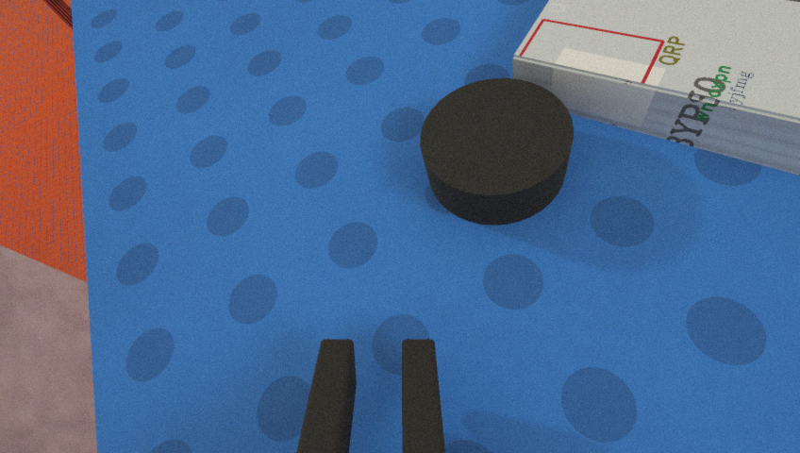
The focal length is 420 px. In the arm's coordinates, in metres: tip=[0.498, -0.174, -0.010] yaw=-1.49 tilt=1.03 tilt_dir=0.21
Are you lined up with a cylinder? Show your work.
Cylinder: at (497, 150)
Where the gripper would land, going straight down: (391, 369)
Gap right in the image: about 0.040 m
Gap up in the image: about 0.066 m
Image right, in the arm's axes = (cos(yaw), sin(yaw)) = (cos(-1.49), sin(-1.49)) = (0.081, -0.997)
Image up, in the arm's axes = (-sin(yaw), cos(yaw)) = (0.997, 0.081)
Move = gap right * image right + gap up * image up = 0.040 * (0.081, -0.997) + 0.066 * (0.997, 0.081) = (0.069, -0.035) m
Goal = tip + move = (0.498, -0.174) + (0.069, -0.035) = (0.567, -0.209) m
Length of the move = sqrt(0.069^2 + (-0.035)^2) = 0.077 m
Lined up (within 0.02 m)? 0.077 >= 0.02, so no
